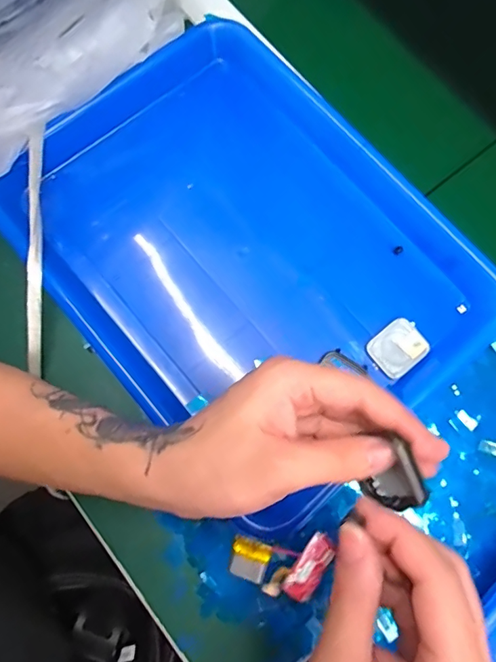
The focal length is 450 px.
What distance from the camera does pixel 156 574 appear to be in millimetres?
303

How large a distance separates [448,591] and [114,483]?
15.8 cm

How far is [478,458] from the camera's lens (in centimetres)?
31.9

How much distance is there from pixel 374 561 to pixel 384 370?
0.484 feet

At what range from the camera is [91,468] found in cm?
23.4

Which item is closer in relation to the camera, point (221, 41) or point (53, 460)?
point (53, 460)

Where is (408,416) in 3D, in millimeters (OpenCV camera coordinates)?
(76, 40, 214)

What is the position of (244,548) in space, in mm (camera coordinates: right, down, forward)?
(-2, 109, 230)

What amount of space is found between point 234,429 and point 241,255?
16.7 centimetres

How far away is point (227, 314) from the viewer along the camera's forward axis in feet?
1.12

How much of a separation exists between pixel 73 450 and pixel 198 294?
0.480 feet

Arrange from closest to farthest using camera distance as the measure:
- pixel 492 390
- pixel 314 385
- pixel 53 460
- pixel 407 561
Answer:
pixel 407 561 < pixel 314 385 < pixel 53 460 < pixel 492 390

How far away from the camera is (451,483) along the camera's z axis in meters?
0.32

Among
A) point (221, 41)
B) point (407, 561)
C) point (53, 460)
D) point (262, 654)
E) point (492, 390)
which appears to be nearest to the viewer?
point (407, 561)

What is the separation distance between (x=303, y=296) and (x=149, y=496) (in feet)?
0.60

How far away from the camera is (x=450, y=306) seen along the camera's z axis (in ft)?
1.12

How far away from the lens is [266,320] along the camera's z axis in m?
0.34

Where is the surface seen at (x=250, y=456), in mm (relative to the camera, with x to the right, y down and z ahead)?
(1, 57, 211)

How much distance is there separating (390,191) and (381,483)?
0.709ft

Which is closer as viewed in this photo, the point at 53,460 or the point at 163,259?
the point at 53,460

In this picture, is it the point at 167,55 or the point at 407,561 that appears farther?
the point at 167,55

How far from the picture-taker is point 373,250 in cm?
35.1

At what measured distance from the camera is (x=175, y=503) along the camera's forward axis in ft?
0.72
